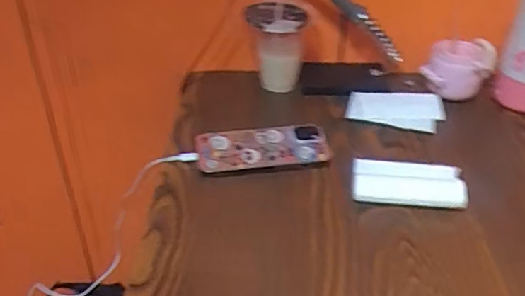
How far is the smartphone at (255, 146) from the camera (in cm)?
60.2
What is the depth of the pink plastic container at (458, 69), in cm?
66.8
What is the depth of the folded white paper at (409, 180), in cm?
53.7
